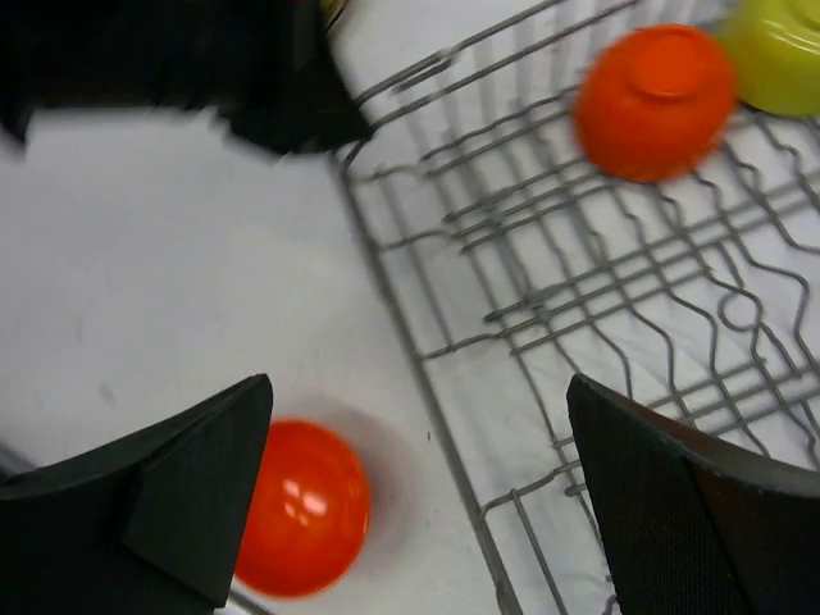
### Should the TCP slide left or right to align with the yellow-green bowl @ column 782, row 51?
right

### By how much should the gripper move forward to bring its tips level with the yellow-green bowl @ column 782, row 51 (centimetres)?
25.3

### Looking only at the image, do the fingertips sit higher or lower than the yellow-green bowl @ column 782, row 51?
lower

